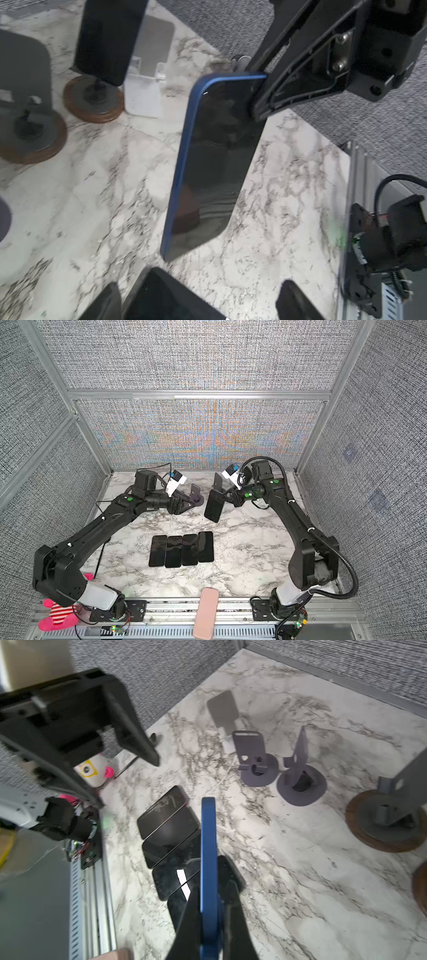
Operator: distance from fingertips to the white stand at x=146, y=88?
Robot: About 0.428 metres
